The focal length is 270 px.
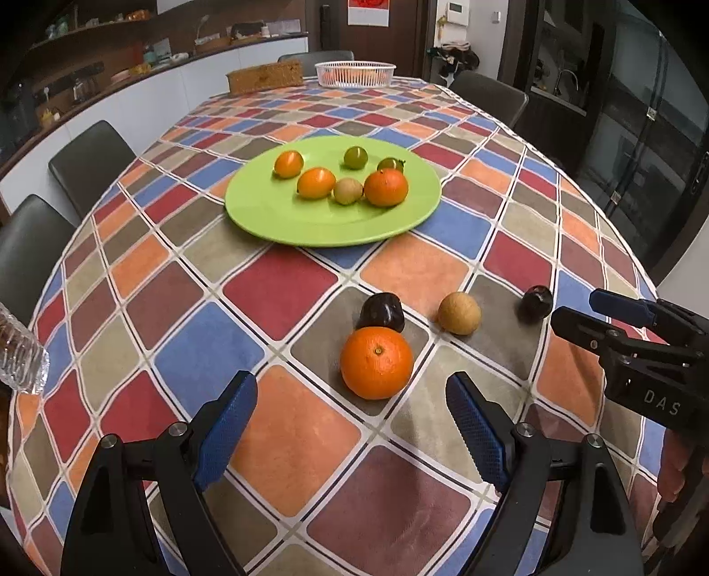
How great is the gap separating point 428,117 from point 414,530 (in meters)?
0.624

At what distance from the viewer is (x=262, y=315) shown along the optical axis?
0.592 ft

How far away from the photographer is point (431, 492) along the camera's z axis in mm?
116

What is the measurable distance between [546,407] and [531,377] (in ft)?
0.082

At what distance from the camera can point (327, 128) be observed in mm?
387

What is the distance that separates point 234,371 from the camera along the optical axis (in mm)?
156

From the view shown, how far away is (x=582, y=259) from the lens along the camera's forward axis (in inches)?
8.82

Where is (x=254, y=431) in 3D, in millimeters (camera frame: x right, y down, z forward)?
(-55, 74, 136)

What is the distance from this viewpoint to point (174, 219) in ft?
0.824

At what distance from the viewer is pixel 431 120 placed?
17.26 inches

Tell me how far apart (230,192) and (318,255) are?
124mm

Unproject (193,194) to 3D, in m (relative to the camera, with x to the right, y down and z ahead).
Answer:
(-0.196, -0.132, 0.279)

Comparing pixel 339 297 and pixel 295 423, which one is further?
pixel 339 297

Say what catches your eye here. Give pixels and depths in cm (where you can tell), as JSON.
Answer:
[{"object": "clear plastic bottle", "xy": [20, 361]}, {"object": "tan round fruit", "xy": [460, 313], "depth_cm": 15.8}, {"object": "brown woven box", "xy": [265, 79], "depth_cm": 63.8}, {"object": "green plate", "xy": [275, 217], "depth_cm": 22.6}, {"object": "white basket", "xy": [355, 73], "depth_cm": 59.7}, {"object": "dark plum", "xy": [382, 311], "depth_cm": 15.9}]

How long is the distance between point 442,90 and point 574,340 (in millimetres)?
920

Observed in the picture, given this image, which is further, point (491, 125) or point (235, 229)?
point (491, 125)

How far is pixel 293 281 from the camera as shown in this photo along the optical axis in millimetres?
198

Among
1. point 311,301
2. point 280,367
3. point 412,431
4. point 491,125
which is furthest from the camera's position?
point 491,125
